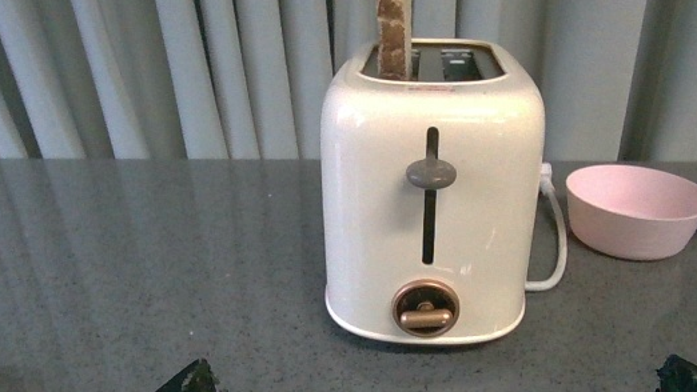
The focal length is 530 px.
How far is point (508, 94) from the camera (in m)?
0.275
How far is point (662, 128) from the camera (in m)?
0.642
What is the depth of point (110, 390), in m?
0.315
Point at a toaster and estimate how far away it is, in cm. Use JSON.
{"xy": [431, 155], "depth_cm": 26.8}
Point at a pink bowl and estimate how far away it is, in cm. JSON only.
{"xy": [642, 226], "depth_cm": 41.3}
